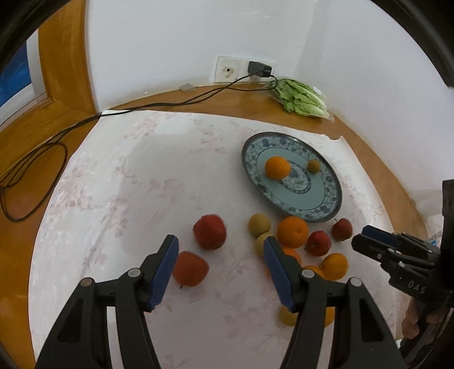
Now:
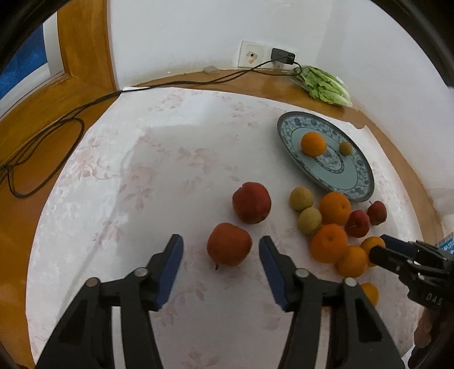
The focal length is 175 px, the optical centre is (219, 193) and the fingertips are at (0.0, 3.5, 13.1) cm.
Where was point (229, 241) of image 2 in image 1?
[188, 266]
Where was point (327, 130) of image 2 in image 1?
[296, 148]
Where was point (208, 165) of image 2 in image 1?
[175, 196]
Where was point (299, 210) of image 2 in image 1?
[257, 235]
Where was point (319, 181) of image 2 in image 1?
[280, 204]
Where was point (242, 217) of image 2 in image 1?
[201, 245]
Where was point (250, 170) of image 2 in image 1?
[213, 198]
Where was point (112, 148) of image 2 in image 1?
[93, 179]
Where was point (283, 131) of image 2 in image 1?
[248, 156]
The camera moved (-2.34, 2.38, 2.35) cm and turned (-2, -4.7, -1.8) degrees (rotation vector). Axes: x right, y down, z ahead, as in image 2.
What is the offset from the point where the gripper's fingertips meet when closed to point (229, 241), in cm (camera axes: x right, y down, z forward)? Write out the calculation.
In image 1: (188, 266)
Lens distortion: too large to triangulate
Depth ≈ 11.1 cm
Right of the camera = (x - centre x) * depth / focal length = (229 - 219) * 11.1 / 175 = 0.6 cm
Down from the camera = (y - centre y) * depth / focal length = (241 - 193) * 11.1 / 175 = 3.0 cm
Offset = (right, down, depth) - fingertips = (0.6, 3.0, 11.1) - (0.0, 3.5, 13.1) = (0.6, -0.5, -2.0) cm
Between the fingers? yes
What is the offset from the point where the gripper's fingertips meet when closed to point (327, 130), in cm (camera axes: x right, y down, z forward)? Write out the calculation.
In image 1: (296, 148)
Lens distortion: too large to triangulate
Depth ≈ 25.1 cm
Right of the camera ≈ 19.0 cm
Down from the camera ≈ -11.2 cm
Offset = (right, down, depth) - fingertips = (19.0, -11.2, 25.1) - (0.0, 3.5, 13.1) = (19.0, -14.7, 12.0) cm
Between the fingers? no
